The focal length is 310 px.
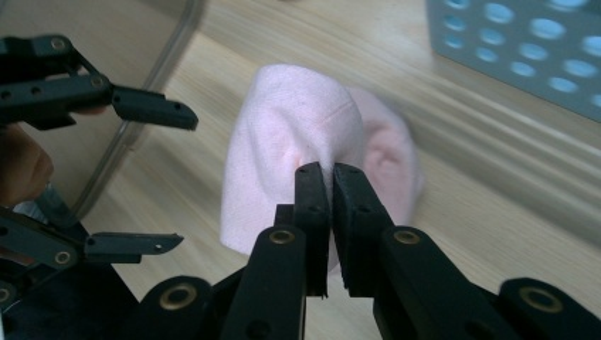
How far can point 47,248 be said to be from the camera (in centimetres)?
12.9

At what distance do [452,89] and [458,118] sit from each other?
0.015 meters

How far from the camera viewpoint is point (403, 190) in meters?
0.147

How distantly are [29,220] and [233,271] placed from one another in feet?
0.340

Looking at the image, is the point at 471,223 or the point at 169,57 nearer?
the point at 471,223

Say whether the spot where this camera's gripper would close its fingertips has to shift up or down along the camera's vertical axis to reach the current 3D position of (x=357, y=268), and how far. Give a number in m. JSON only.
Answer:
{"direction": "down", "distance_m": 0.018}

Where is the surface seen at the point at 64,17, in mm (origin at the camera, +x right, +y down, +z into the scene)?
(-237, -153, 308)

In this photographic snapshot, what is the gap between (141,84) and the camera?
0.815 feet

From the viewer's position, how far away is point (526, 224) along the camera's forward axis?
0.135m

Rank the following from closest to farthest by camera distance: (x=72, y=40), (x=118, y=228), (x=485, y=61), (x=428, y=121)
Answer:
(x=485, y=61) → (x=428, y=121) → (x=118, y=228) → (x=72, y=40)

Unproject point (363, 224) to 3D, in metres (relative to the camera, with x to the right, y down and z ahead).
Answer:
(0.015, 0.013, 0.073)

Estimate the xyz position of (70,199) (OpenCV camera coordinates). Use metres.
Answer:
(-0.197, 0.025, 0.262)

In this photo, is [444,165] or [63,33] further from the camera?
[63,33]

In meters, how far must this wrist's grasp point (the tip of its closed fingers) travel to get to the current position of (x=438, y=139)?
0.077

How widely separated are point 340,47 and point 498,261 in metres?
0.138

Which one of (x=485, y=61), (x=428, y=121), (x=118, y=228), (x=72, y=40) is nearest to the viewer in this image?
(x=485, y=61)

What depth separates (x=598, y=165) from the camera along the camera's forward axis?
5.04 inches

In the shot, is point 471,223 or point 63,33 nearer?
point 471,223

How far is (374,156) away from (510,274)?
79mm

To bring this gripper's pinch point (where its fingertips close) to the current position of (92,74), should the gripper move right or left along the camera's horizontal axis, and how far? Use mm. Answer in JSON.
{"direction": "left", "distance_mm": 107}

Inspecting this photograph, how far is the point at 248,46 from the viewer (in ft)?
0.689

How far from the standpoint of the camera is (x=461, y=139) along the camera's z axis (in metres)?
0.150

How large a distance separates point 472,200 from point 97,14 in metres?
0.346

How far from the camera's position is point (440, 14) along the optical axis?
0.122 meters

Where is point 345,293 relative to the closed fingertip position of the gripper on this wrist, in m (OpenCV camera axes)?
(0.015, 0.059, 0.049)

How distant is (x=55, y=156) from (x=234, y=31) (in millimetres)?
207

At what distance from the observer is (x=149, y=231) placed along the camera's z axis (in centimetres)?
22.2
